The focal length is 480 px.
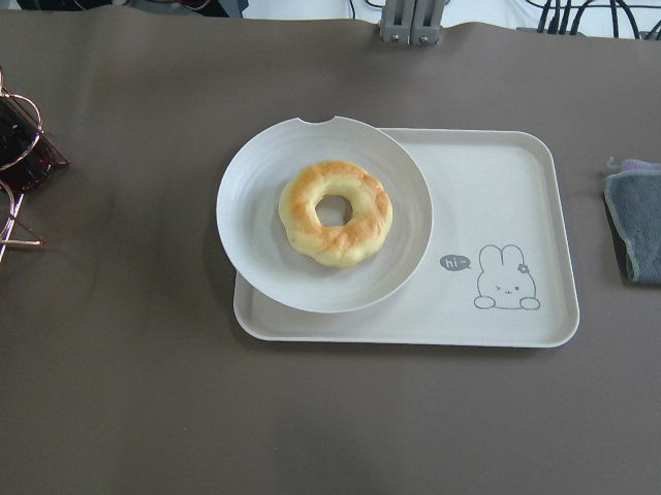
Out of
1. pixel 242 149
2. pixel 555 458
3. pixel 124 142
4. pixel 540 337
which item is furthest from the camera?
pixel 124 142

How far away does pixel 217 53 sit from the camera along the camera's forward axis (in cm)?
55.7

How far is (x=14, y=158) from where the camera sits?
0.439 meters

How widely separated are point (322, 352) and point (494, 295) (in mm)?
166

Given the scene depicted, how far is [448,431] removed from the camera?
1.310 ft

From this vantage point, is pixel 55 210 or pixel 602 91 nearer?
pixel 55 210

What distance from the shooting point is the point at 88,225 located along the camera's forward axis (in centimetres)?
47.5

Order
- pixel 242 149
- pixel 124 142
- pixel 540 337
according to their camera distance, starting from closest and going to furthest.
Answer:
pixel 540 337
pixel 242 149
pixel 124 142

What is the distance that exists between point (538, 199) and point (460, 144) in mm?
97

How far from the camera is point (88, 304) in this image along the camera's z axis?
0.443m

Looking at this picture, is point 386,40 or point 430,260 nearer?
point 430,260

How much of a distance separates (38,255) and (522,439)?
0.470 meters

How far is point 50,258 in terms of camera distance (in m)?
0.462

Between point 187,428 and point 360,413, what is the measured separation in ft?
0.478

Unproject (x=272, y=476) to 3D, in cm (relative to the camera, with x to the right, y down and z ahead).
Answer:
(-4.8, 18.3, 38.7)

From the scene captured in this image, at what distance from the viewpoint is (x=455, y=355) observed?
1.390 feet

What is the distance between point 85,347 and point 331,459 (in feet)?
0.781

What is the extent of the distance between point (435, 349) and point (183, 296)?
235mm

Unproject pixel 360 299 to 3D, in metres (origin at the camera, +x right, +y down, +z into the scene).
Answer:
(0.026, 0.044, 0.426)

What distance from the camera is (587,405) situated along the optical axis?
40.6 cm

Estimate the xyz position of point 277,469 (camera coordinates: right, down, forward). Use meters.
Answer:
(-0.044, 0.178, 0.389)

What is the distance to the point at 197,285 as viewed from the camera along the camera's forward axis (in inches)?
17.72

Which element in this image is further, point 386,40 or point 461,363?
point 386,40
